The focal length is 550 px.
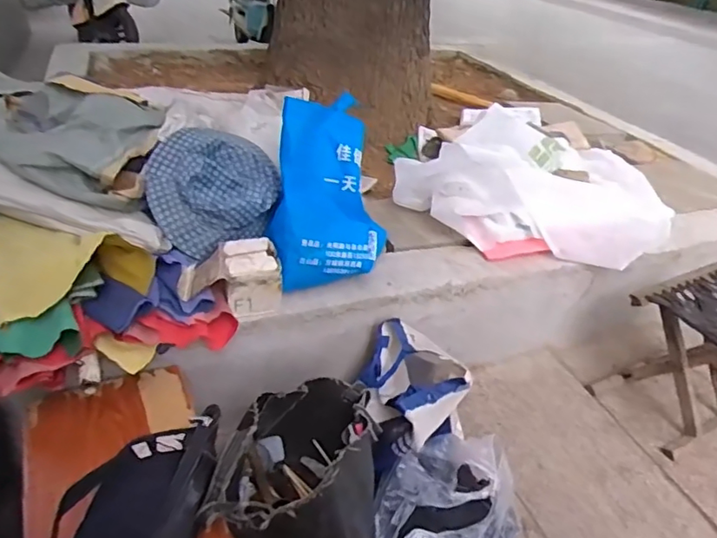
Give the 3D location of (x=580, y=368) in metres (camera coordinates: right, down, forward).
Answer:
(0.547, 0.245, 1.367)

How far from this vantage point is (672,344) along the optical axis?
3.967 feet

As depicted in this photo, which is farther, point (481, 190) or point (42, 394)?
point (481, 190)

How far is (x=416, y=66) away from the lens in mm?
1976

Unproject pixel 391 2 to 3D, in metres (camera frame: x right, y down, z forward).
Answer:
(0.106, -0.850, 1.766)

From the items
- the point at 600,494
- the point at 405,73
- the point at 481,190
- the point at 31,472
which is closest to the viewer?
the point at 31,472

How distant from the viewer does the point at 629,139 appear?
226.8 cm

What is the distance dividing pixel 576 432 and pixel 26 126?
1.515m

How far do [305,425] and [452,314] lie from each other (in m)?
0.427

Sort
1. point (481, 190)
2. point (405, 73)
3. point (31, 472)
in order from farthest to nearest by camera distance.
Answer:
point (405, 73) → point (481, 190) → point (31, 472)

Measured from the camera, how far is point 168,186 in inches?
48.41

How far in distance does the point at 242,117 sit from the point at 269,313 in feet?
1.769

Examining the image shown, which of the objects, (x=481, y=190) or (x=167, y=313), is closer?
(x=167, y=313)

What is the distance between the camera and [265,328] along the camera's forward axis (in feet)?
3.712

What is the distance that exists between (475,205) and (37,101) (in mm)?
1151

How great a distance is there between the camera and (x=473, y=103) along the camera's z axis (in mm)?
2730

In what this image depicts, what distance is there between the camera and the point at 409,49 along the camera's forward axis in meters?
1.921

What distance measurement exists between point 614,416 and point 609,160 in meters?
0.662

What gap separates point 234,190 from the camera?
1.218m

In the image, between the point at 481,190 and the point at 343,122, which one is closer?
the point at 343,122

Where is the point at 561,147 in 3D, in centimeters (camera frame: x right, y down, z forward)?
(55.5, -33.4, 151.8)

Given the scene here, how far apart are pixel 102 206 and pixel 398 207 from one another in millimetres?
754

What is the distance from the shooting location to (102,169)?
1253 millimetres
